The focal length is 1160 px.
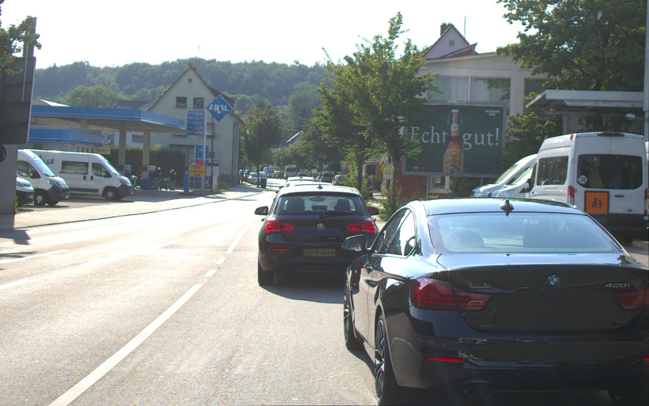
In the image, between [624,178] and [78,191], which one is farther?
[78,191]

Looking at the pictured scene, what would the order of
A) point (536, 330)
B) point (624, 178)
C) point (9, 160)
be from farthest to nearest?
point (9, 160), point (624, 178), point (536, 330)

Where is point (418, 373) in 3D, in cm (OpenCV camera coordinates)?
(54, 97, 646)

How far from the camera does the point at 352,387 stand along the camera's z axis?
8555 millimetres

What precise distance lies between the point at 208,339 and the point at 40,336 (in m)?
1.58

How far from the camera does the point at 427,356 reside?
21.1 ft

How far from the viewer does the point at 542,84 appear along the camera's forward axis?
162 ft

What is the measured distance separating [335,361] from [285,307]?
4040 millimetres

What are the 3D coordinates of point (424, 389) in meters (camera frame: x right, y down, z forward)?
(0.56, 1.05, 6.41)

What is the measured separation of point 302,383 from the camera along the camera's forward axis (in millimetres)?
8729

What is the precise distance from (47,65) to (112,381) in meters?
29.9

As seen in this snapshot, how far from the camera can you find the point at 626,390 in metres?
6.38

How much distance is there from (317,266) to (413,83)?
2610 centimetres

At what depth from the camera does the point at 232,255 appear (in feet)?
75.0

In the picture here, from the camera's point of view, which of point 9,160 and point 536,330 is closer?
point 536,330

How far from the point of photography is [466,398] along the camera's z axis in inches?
254

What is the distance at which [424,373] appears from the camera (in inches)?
249

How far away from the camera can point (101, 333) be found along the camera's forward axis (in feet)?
36.7

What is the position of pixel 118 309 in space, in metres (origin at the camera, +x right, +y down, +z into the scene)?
(-2.33, 1.25, 13.27)

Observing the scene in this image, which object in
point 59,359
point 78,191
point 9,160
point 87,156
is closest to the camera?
point 59,359

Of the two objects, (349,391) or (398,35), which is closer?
(349,391)

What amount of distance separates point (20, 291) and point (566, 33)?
97.3 feet

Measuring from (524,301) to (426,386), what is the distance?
72 cm
